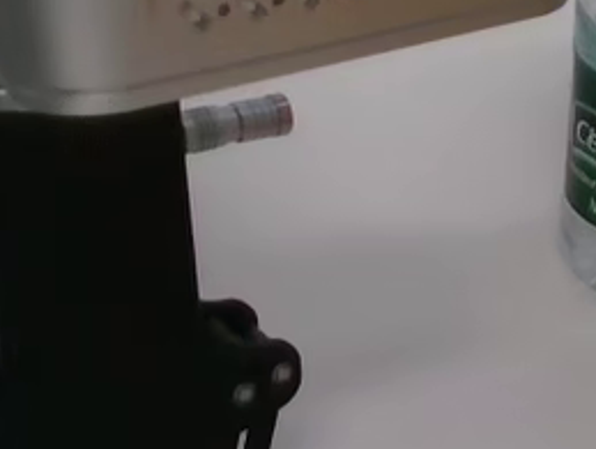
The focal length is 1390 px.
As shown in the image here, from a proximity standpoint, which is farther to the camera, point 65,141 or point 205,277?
point 205,277

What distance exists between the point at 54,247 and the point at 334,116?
0.295m

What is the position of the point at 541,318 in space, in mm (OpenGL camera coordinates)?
(79, -30, -444)

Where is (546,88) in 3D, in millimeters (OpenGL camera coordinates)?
(102, 56, -566)

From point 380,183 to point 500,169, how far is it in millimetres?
46

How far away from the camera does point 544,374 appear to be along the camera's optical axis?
422 millimetres

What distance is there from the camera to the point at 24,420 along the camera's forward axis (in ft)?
0.929

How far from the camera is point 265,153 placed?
21.09 inches

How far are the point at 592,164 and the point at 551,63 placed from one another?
6.56 inches

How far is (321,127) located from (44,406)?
0.282 metres

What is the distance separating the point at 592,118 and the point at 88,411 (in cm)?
19.6

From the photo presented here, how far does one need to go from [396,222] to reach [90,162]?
0.240 metres

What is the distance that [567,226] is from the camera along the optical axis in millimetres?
453

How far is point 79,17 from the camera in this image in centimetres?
22.1

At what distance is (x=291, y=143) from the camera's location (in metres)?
0.540

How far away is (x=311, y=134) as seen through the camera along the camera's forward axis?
1.789ft

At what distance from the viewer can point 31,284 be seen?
271mm

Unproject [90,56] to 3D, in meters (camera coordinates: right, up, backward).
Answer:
(-0.032, 0.026, -0.224)

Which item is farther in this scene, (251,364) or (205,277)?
(205,277)

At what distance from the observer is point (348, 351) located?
43.7 centimetres
